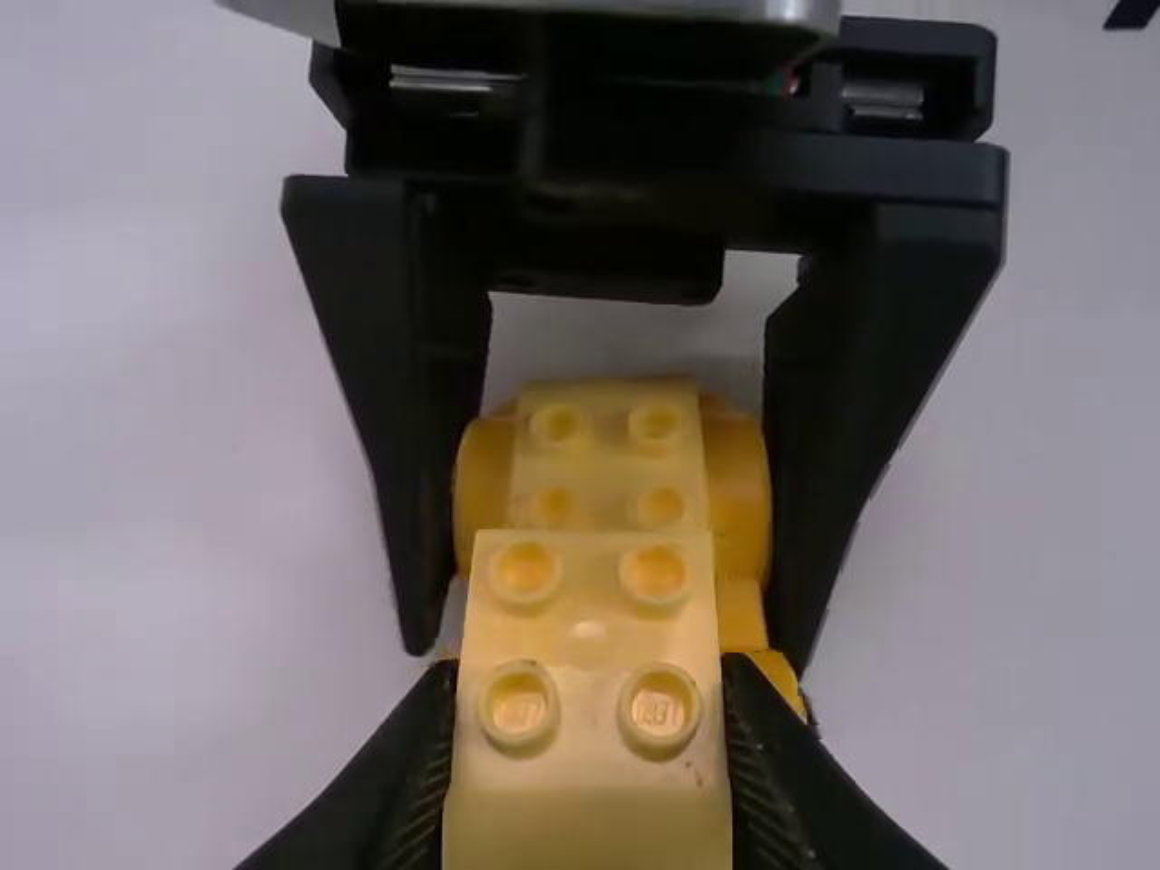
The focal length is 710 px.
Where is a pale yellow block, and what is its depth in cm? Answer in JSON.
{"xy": [589, 720], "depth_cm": 8.0}
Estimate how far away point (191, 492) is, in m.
0.16
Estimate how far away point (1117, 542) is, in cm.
14.6
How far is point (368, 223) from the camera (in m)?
0.10
